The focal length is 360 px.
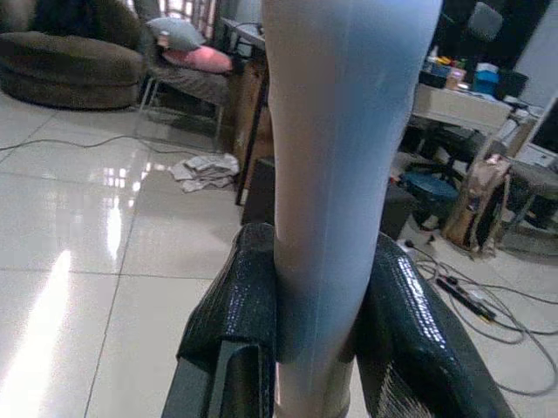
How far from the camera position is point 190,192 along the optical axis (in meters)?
1.483

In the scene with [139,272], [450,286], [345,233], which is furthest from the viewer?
[450,286]

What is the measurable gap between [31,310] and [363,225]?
1.013m

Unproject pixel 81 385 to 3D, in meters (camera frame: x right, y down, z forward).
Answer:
(-0.410, 0.359, 0.739)

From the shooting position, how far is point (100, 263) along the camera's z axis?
3.345 feet

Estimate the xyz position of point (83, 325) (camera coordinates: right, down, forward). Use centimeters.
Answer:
(-46.7, 27.0, 84.8)

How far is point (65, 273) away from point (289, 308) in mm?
1075

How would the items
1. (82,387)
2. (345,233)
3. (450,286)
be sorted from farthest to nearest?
(450,286)
(82,387)
(345,233)

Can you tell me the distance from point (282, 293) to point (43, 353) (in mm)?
917

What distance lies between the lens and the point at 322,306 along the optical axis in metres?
0.067

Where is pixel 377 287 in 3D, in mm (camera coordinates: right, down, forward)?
(19, 15, 70)

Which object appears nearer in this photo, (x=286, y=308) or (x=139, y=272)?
(x=286, y=308)

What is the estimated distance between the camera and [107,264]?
1.027m

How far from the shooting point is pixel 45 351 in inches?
30.54

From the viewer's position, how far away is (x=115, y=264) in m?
1.035

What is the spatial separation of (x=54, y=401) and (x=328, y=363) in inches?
33.14

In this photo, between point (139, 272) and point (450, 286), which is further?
point (450, 286)

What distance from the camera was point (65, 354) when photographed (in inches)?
30.76

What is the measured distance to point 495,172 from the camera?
5.109 ft

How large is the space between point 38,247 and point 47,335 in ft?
1.034

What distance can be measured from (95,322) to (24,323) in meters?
0.144

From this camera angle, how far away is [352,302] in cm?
7.1
